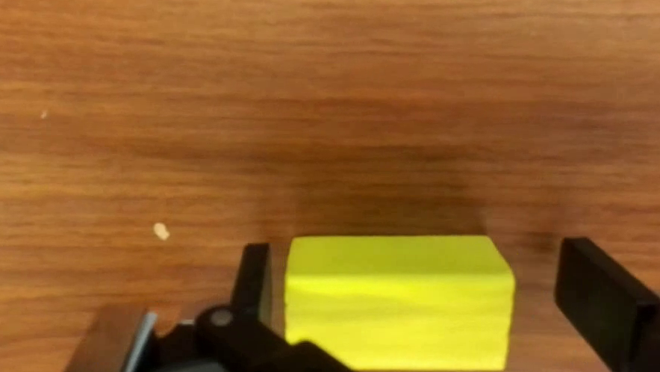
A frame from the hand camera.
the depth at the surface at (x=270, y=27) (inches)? 6.2in
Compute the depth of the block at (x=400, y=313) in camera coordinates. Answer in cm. 14.6cm
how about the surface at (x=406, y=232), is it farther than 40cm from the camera Nope
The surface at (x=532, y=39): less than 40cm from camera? Yep
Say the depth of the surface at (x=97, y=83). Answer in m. 0.165m
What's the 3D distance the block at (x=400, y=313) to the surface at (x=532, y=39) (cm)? 8.5cm
